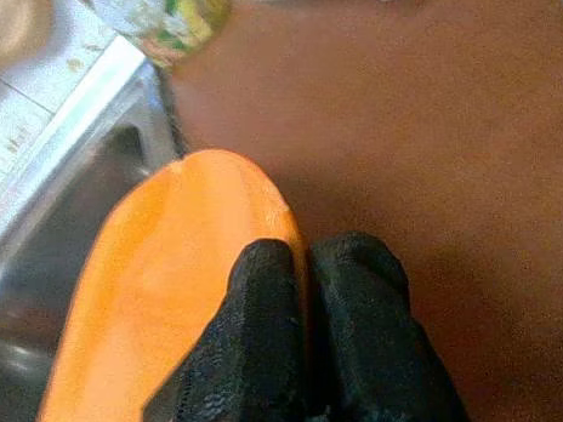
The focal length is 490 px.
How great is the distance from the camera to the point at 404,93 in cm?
18.6

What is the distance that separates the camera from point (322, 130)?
213 millimetres

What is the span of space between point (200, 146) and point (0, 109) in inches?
12.89

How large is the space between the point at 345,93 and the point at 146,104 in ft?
0.79

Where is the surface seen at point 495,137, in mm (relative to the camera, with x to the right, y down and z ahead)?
(64, -22, 149)

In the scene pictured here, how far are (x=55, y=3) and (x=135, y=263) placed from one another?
355 millimetres

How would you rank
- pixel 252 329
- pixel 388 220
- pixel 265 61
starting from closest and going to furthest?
pixel 252 329 → pixel 388 220 → pixel 265 61

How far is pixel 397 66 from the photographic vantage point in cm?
19.7

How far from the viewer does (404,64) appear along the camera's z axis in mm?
194

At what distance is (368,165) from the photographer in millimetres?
181

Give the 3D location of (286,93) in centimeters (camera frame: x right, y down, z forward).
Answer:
(0.3, -6.1, 25.3)

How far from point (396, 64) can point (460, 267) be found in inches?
3.77

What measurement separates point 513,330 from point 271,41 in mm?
238

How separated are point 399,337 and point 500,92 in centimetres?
11.7

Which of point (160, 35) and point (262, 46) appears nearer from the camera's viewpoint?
point (262, 46)

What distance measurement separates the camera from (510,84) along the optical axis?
15.4 cm

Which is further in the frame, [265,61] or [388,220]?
[265,61]

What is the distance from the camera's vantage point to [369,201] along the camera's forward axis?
173 millimetres

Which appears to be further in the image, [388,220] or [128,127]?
[128,127]

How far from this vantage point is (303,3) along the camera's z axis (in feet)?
0.97

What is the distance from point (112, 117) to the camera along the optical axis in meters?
0.46

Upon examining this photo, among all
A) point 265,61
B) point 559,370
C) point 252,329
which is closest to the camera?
point 252,329

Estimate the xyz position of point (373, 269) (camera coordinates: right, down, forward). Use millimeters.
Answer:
(15, 10, 83)
